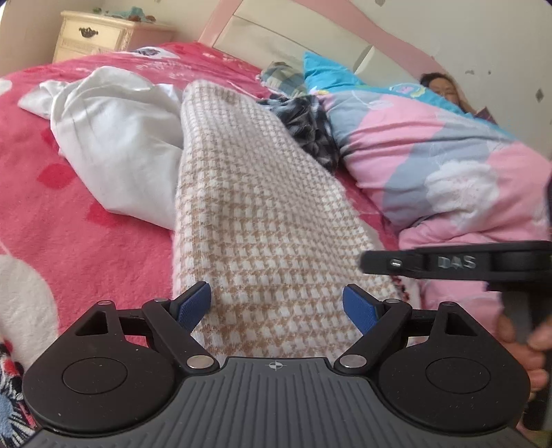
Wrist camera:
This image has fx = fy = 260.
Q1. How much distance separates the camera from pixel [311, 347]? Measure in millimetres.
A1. 158 millimetres.

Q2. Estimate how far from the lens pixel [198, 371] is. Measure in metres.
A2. 0.058 metres.

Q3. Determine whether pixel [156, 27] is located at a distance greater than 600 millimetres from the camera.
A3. Yes.

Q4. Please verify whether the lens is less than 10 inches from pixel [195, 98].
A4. No.

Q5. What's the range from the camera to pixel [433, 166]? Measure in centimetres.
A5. 34.7 centimetres.

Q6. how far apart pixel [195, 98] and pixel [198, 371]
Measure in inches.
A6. 14.3 inches.

